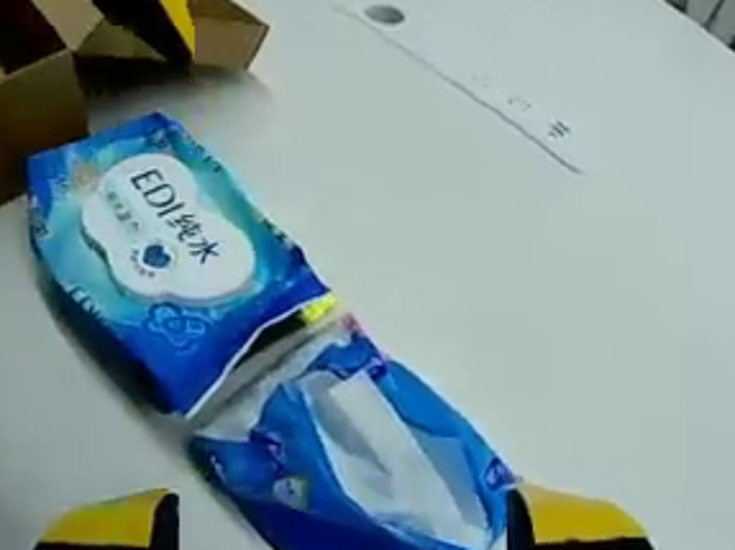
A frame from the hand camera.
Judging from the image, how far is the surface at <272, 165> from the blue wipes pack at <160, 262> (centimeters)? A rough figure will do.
13 cm
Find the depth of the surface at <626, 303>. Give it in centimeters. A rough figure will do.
35 cm
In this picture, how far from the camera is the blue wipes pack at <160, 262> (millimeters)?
256 mm
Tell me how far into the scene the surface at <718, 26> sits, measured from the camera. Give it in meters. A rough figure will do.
1.99 m
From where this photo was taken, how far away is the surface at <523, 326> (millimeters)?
325 mm
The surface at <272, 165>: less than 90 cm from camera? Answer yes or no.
Yes
